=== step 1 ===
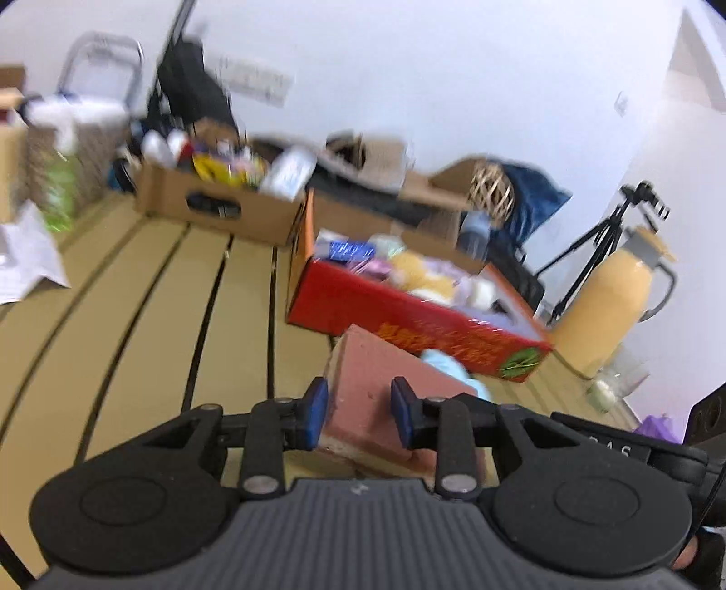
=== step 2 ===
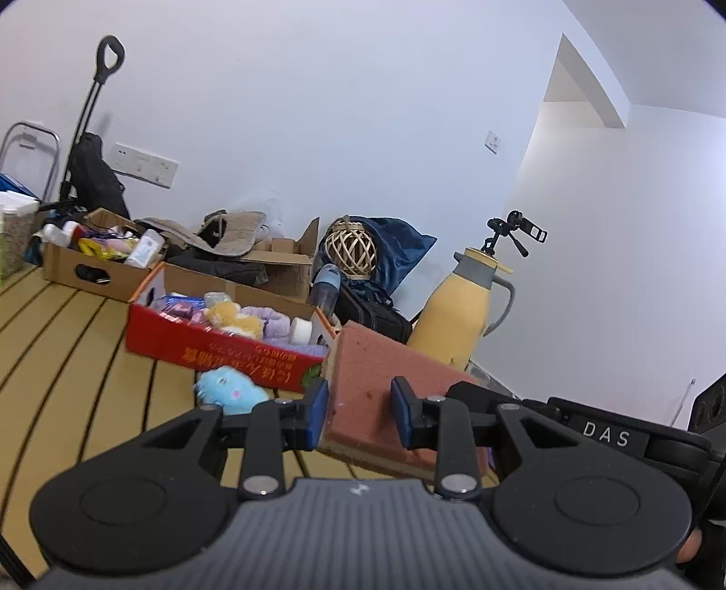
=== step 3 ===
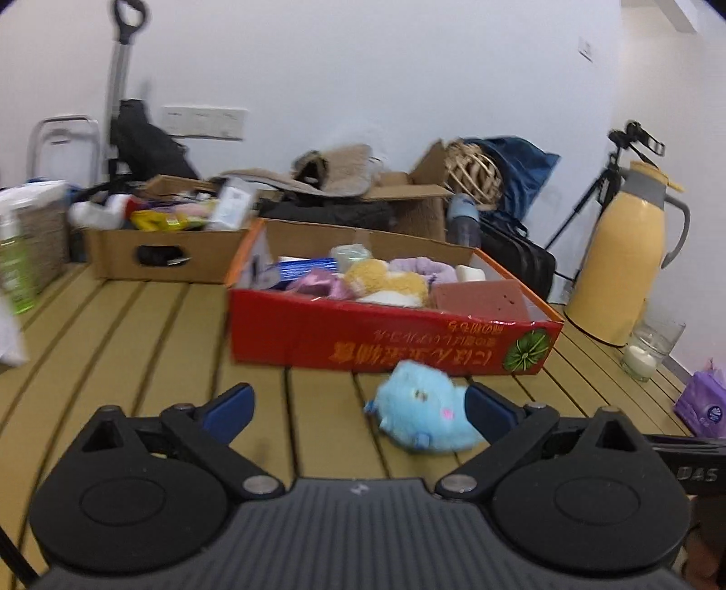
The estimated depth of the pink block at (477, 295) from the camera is thirty-three centimetres.
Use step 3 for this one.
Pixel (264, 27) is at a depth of sixty-eight centimetres.
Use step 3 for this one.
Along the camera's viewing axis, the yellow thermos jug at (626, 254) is forty-one centimetres out.
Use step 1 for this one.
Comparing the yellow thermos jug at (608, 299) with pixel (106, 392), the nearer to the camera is pixel (106, 392).
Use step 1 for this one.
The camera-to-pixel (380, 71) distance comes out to eighty-one centimetres.
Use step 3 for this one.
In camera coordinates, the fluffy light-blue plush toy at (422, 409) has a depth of twenty-two centimetres.
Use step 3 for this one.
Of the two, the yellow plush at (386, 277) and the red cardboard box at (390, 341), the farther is the yellow plush.
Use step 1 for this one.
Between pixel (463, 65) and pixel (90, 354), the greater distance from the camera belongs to pixel (463, 65).
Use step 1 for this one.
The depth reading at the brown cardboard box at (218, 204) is thirty-eight centimetres.
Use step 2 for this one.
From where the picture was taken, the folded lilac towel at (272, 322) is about fifty-five centimetres away.
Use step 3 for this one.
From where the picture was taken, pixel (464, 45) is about eighty centimetres away.
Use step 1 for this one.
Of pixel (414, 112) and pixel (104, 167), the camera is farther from pixel (414, 112).
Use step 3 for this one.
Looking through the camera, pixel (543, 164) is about eighty-four centimetres away.
